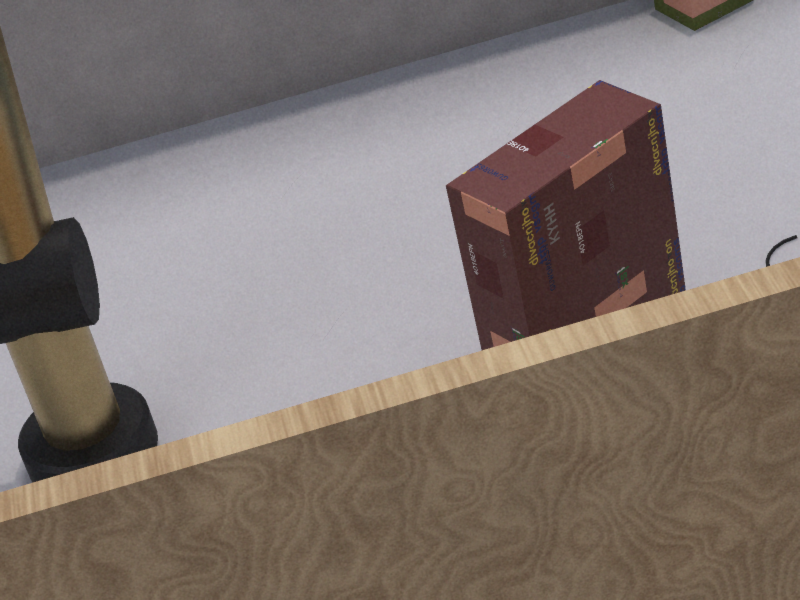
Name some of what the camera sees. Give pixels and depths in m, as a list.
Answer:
- box (569, 218): 1.432 m

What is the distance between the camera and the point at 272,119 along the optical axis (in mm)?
1956

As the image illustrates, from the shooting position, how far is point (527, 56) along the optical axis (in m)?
1.957

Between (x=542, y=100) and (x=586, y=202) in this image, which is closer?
(x=586, y=202)

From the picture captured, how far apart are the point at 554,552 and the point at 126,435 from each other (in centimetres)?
67.2

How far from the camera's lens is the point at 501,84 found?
6.318ft

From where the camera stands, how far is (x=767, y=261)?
1.629m

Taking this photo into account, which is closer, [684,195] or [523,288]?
[523,288]

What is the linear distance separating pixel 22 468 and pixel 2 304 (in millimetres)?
201

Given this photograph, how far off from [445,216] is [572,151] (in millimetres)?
356

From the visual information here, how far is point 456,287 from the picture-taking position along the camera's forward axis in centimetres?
168.8

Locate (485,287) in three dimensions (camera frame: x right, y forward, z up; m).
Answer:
(0.063, 1.462, 0.009)

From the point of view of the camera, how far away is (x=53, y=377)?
4.970 feet

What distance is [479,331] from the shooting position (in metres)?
1.506

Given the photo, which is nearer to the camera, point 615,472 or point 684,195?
point 615,472

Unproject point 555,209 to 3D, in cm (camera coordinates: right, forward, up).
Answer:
(11.1, 141.8, 6.5)

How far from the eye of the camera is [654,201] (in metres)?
1.492

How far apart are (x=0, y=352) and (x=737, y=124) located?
68.8 cm
